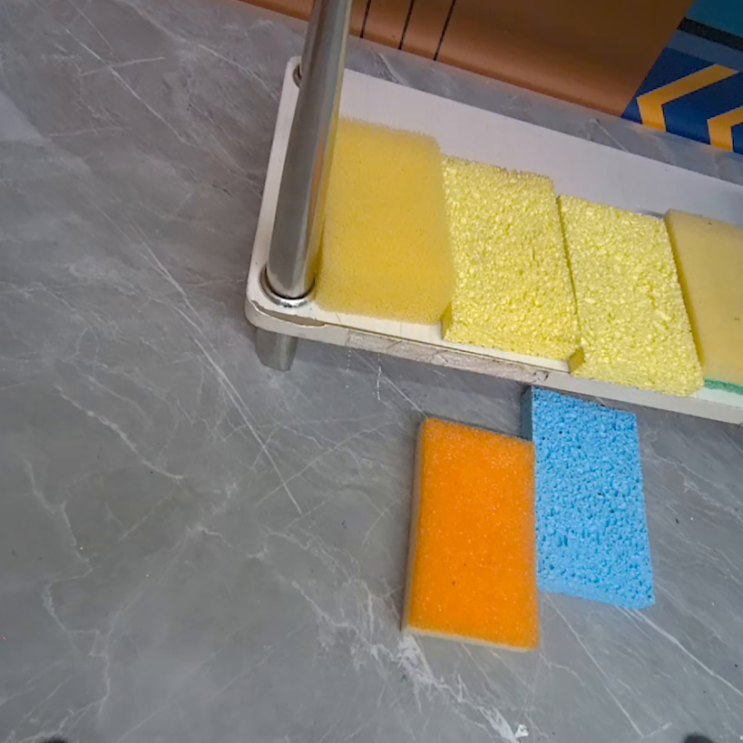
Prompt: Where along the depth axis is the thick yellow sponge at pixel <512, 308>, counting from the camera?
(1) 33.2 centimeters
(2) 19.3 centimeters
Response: 1

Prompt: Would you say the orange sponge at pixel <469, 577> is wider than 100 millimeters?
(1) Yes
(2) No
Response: 2

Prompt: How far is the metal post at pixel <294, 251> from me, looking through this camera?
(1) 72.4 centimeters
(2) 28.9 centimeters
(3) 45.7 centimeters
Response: 2

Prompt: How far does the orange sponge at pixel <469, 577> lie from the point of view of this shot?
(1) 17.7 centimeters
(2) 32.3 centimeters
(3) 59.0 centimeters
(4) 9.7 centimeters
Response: 2

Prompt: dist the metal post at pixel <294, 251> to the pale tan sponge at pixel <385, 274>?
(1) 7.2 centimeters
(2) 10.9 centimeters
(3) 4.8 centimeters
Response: 3

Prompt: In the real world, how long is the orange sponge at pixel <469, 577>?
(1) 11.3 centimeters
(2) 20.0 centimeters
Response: 1

